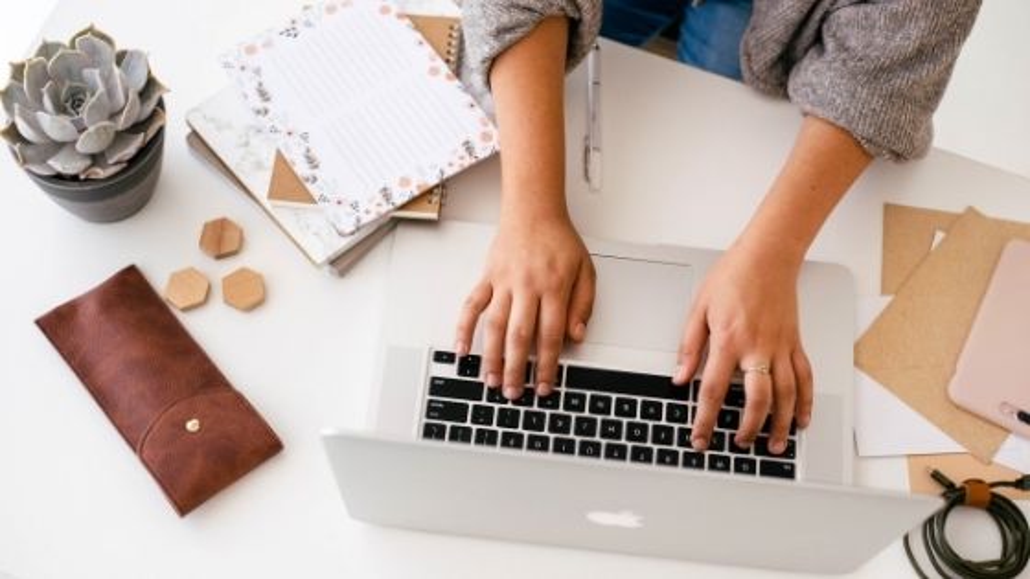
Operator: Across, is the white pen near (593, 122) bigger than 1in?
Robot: No.
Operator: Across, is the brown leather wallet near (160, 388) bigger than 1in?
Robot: Yes.
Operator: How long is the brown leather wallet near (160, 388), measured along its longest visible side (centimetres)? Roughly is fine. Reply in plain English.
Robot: Physically, the brown leather wallet near (160, 388) is about 18cm in length.
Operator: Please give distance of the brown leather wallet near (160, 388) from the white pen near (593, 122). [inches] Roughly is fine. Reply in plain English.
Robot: The actual distance between the brown leather wallet near (160, 388) and the white pen near (593, 122) is close to 16in.
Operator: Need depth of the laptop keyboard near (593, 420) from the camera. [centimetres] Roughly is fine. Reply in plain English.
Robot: The camera is separated from the laptop keyboard near (593, 420) by 104cm.
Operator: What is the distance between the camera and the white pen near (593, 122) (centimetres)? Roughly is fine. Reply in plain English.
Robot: The distance between the lens and the white pen near (593, 122) is 119cm.
